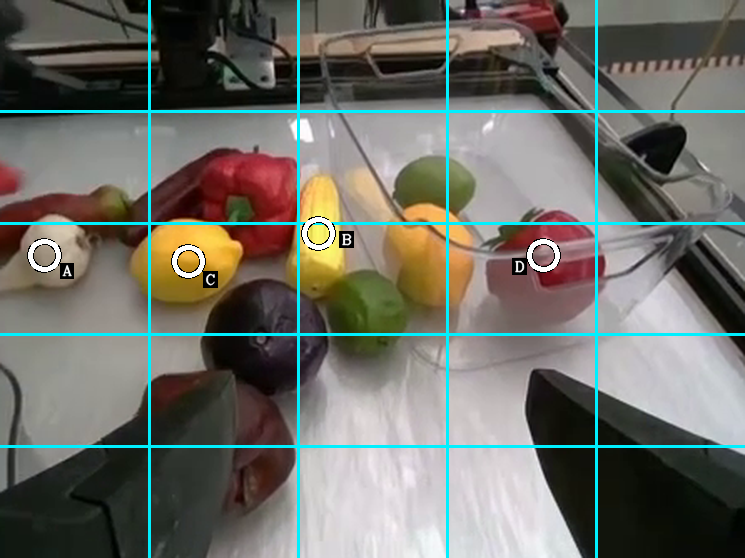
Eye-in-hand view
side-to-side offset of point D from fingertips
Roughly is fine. Right 4 inches
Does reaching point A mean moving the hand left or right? Left
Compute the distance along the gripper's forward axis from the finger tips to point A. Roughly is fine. 10 inches
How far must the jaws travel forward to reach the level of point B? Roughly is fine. 10 inches
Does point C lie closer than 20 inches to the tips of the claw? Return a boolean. True
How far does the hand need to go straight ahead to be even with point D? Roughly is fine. 6 inches
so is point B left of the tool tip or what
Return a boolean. True
